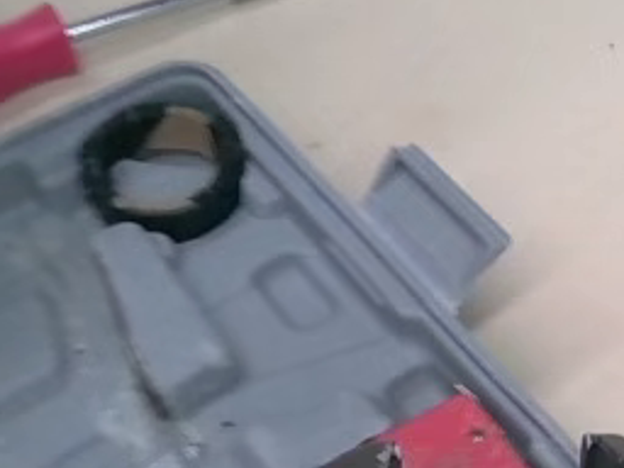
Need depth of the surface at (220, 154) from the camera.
10.7 inches
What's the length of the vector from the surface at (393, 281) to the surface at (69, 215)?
3.8 inches
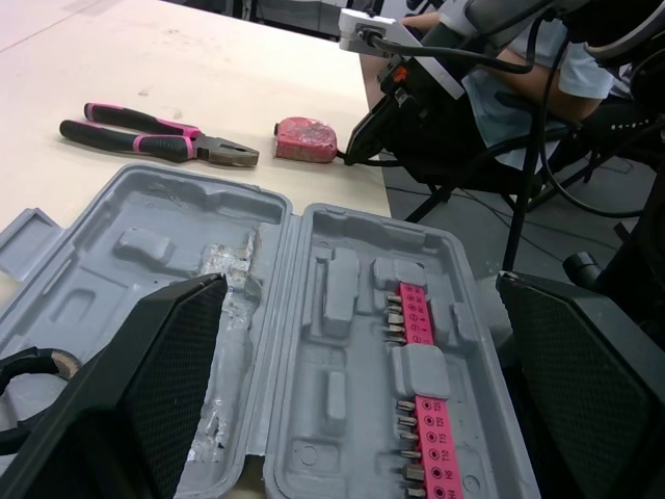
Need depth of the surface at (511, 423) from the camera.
7.8 inches
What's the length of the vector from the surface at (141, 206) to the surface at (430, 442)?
8.7 inches
